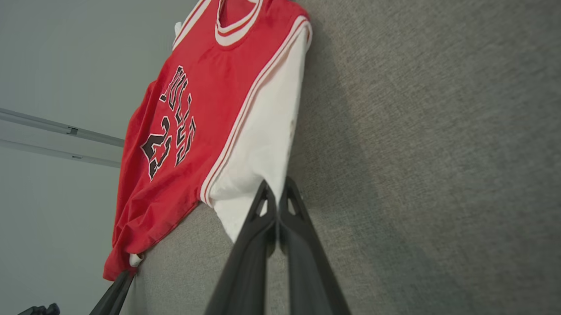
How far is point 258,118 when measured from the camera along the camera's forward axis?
0.503 feet

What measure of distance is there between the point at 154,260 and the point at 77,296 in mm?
768

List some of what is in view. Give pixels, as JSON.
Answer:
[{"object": "white sleeve", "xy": [259, 150]}]

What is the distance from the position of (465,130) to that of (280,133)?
0.260 feet

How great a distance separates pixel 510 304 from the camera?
8.3 cm

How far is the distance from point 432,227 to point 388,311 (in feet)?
0.15

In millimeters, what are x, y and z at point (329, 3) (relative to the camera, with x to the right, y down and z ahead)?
(30, -94, 152)

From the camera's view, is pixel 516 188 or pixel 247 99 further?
pixel 247 99

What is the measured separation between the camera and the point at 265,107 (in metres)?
0.15

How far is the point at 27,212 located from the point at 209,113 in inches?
39.10

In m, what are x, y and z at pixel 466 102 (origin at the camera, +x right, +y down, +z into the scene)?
(0.072, -0.021, 0.097)

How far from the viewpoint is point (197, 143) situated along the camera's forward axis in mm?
236

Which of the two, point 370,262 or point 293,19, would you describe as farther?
point 293,19

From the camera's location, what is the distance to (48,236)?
77.7 cm

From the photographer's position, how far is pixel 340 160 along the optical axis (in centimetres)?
13.1

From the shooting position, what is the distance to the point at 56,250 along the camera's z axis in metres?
0.78

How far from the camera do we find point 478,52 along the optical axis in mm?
95

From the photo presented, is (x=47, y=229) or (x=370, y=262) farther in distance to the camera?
(x=47, y=229)
